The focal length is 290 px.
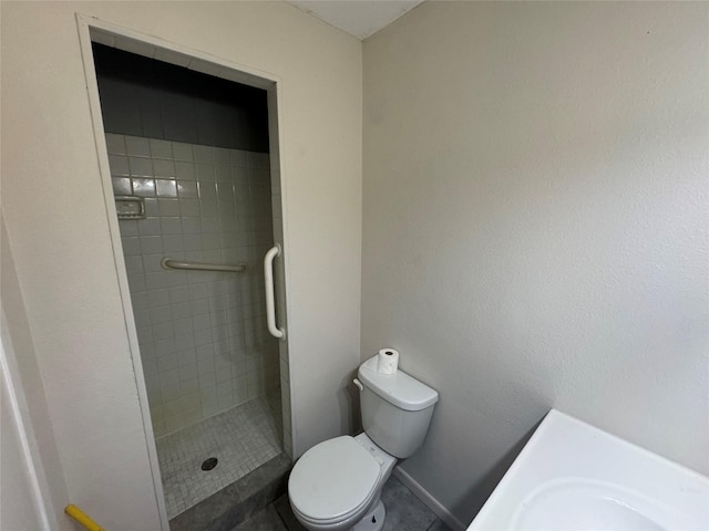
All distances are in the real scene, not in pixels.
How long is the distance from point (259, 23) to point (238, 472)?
2.01 m

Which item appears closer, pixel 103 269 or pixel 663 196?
pixel 663 196

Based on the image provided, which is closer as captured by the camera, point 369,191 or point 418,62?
point 418,62

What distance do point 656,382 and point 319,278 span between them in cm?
117

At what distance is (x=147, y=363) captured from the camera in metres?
1.70

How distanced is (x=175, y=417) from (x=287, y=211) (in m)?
1.57

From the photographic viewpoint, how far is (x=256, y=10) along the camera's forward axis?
106 cm

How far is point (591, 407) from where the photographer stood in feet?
2.84

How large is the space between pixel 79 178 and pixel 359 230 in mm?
1054

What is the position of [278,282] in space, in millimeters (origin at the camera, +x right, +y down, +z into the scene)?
(-350, 79, 1352)

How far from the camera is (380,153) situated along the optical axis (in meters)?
1.36

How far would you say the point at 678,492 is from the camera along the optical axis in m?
0.68

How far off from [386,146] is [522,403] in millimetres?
1151

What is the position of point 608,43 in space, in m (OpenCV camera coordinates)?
(0.65, -0.57, 0.75)

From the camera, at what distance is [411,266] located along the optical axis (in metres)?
1.30

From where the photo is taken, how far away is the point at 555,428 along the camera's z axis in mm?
867

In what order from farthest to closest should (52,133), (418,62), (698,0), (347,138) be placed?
(347,138), (418,62), (52,133), (698,0)

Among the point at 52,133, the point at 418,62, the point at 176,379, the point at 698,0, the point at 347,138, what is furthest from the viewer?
the point at 176,379

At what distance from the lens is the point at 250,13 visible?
1.05 meters

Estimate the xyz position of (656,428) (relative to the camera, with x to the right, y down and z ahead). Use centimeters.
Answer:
(79, 43, 77)

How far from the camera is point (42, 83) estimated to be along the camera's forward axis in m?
0.76

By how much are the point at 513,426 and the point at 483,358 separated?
249 millimetres

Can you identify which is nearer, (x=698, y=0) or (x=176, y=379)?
(x=698, y=0)
